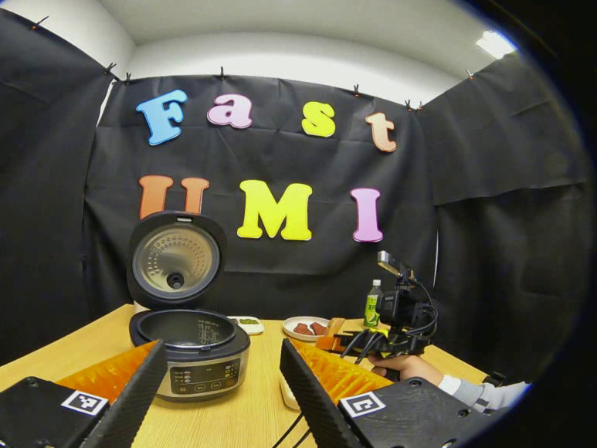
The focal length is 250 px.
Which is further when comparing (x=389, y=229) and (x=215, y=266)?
(x=389, y=229)

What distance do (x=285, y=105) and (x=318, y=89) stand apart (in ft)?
0.84

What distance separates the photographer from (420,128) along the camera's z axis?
1.29m

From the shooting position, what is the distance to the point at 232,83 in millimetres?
1188

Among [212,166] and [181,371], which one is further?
[212,166]

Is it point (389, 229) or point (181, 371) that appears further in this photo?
point (389, 229)

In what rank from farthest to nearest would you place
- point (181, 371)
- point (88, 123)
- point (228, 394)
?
point (88, 123), point (228, 394), point (181, 371)

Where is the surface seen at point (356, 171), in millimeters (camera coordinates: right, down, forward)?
(307, -300, 1224)

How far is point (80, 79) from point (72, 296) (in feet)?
4.17

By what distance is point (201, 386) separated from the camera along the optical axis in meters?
0.32

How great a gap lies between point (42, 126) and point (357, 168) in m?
1.53

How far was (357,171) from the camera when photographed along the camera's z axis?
1.23 metres

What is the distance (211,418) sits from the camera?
286mm

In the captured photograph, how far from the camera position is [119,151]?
94.3cm

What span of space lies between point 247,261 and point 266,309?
0.895 feet

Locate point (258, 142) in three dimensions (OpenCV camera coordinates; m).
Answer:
(-0.184, -0.471, 1.180)

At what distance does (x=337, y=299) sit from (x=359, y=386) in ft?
3.71

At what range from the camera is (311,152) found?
121.9 centimetres

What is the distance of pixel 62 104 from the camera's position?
1.968 ft

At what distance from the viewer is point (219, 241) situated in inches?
21.63

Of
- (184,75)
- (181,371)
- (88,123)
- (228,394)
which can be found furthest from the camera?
(184,75)

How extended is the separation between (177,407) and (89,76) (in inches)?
63.29

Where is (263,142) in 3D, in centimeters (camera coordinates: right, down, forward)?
(-15.7, -47.1, 118.6)
